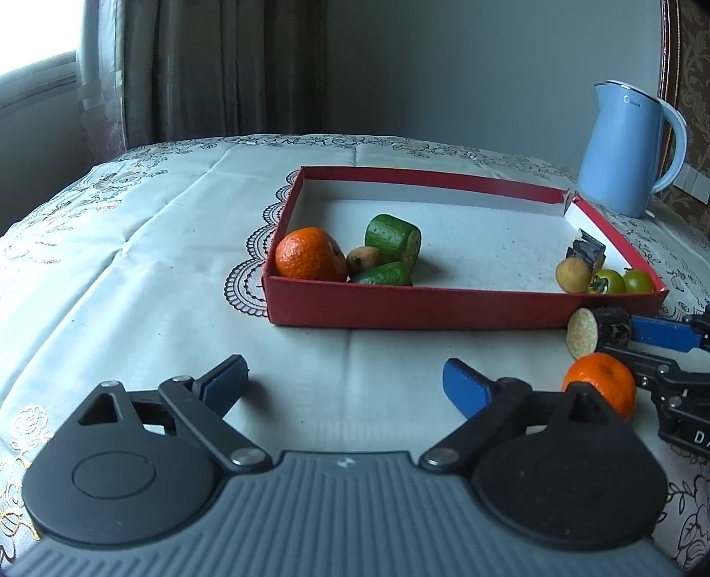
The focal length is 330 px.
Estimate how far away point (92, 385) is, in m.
0.13
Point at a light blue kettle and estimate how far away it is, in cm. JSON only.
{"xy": [620, 165], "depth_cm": 38.9}
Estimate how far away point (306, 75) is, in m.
1.10
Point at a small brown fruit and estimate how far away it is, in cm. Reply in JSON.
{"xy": [360, 259], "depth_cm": 19.9}
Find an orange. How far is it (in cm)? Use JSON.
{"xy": [309, 255], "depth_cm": 17.5}
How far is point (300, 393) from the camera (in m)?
0.15
